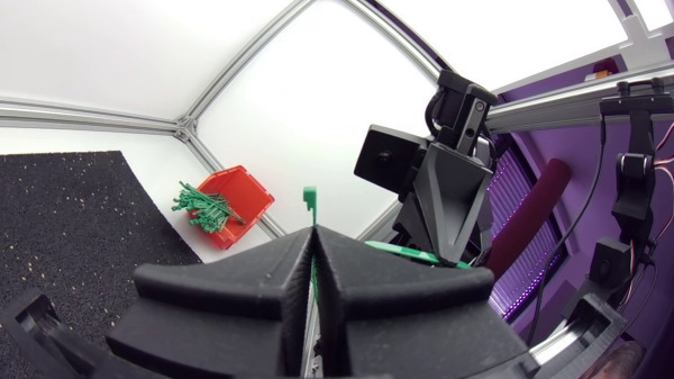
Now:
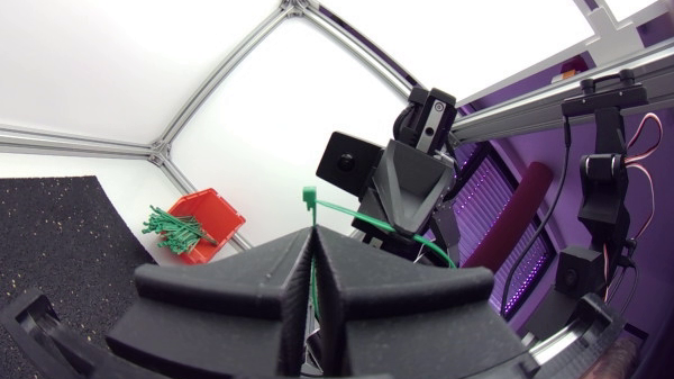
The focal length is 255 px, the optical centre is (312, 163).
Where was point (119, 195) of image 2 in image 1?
[145, 171]
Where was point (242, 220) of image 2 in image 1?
[271, 199]
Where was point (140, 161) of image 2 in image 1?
[166, 136]
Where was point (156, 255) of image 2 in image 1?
[184, 234]
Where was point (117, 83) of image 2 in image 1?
[145, 57]
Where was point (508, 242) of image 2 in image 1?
[523, 237]
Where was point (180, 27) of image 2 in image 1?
[213, 1]
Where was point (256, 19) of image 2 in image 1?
out of view
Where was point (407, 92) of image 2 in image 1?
[436, 74]
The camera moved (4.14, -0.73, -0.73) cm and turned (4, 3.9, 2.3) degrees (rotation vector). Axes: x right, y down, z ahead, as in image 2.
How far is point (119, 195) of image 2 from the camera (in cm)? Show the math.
In image 1: (145, 171)
Lens distortion: too large to triangulate
Depth by eye ≈ 49.2 cm
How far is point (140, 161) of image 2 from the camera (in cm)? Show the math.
In image 1: (166, 136)
Lens distortion: too large to triangulate
Depth by eye ≈ 70.5 cm
